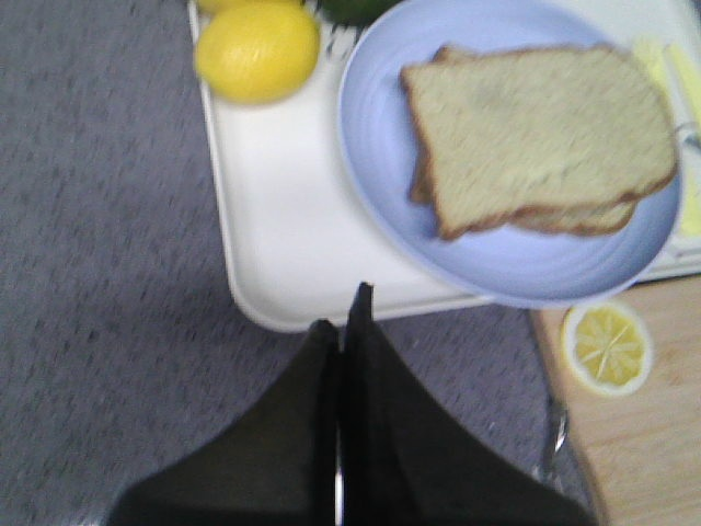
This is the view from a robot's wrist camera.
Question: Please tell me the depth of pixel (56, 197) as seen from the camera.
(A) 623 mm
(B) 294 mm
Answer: B

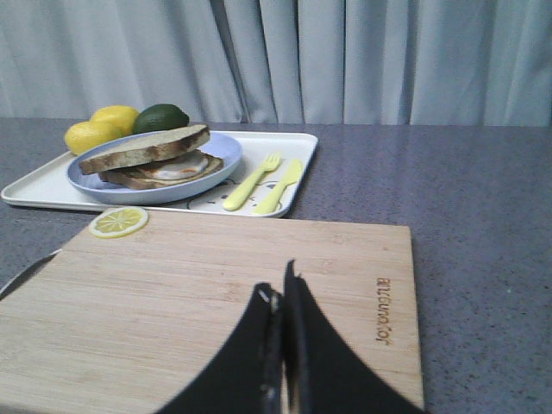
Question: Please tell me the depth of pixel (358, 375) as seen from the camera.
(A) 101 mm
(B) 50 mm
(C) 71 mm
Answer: C

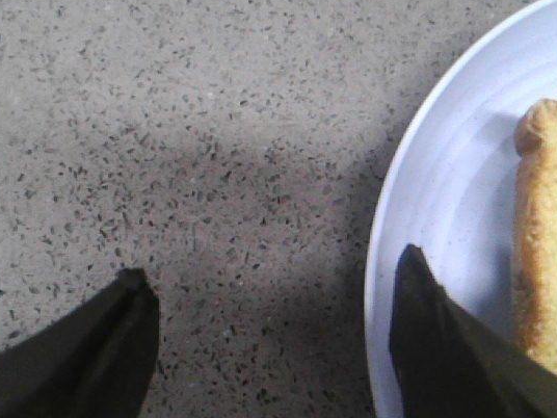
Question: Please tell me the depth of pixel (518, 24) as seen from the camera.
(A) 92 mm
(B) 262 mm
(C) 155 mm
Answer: C

